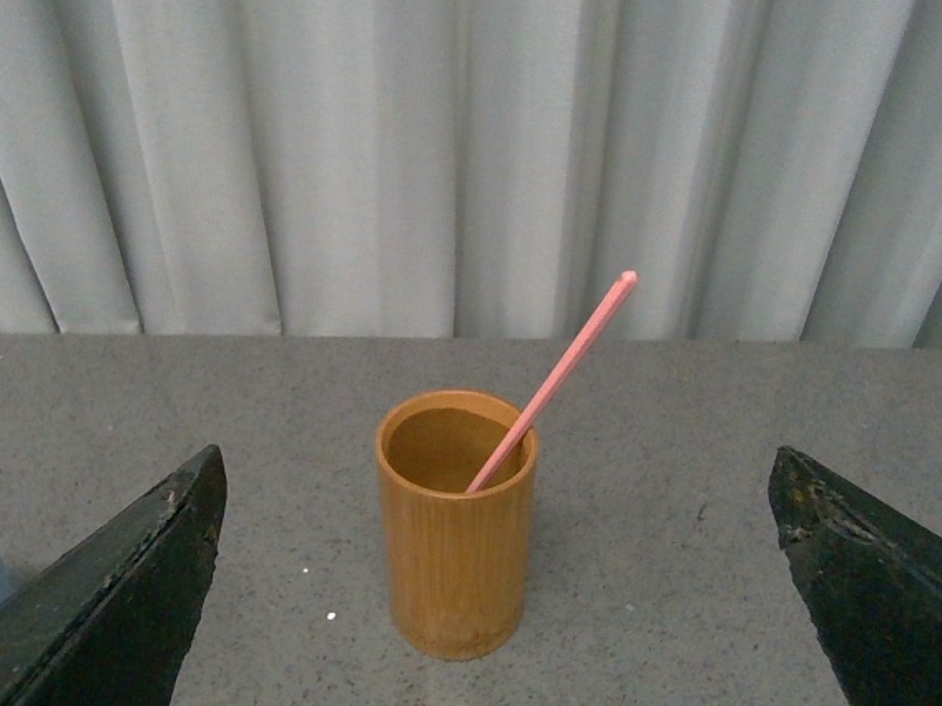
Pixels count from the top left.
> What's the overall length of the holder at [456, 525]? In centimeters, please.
About 14.7 centimetres
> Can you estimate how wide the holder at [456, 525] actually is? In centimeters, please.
About 7.4 centimetres
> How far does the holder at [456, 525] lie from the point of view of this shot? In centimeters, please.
About 31.1 centimetres
